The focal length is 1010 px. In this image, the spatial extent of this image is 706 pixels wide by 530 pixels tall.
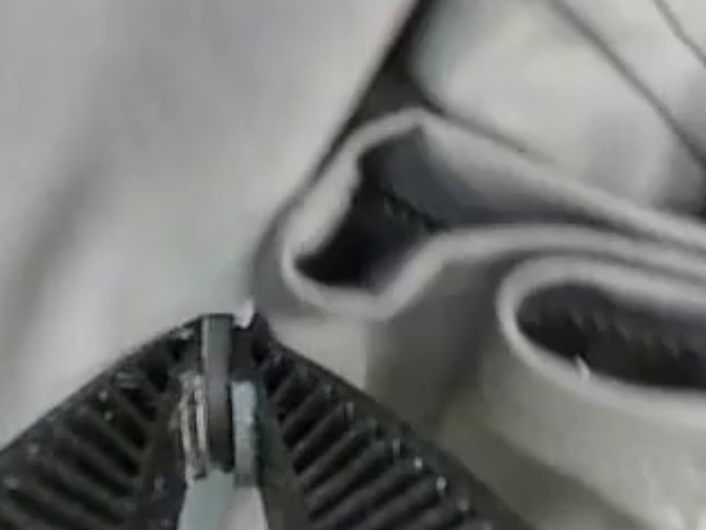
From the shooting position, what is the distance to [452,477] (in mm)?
107

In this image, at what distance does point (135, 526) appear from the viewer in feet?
0.339

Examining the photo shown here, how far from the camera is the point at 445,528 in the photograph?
100 mm

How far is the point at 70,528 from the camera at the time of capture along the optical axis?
9.9 cm

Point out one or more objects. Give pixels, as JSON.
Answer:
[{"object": "grey shirt", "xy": [7, 115]}]

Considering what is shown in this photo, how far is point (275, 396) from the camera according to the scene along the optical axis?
12.4 centimetres
